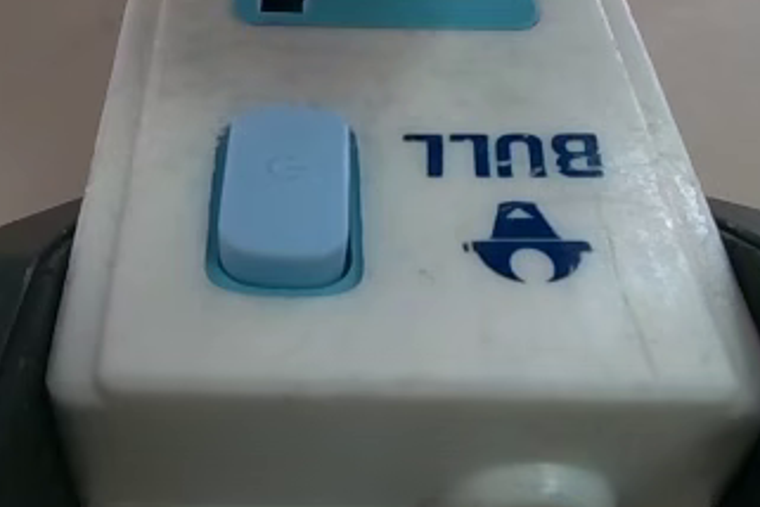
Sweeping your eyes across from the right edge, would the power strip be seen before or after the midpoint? before
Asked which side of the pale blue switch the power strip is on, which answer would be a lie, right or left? left
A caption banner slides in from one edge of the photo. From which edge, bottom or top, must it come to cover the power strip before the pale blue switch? bottom
